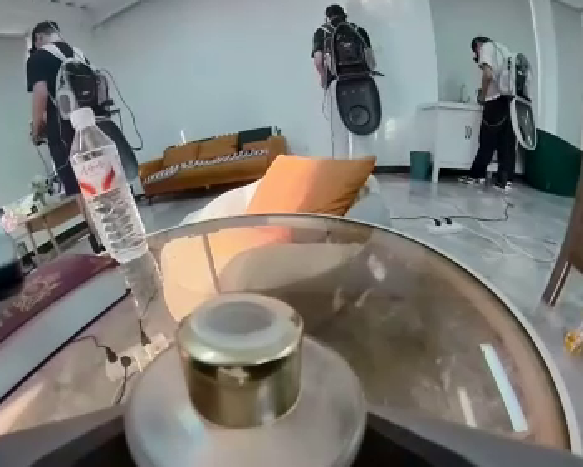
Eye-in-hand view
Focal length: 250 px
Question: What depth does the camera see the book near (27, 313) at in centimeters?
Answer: 14.8 centimetres

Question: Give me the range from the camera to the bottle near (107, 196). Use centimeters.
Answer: 29.7 centimetres

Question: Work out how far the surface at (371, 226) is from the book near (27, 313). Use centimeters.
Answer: 43.6 centimetres

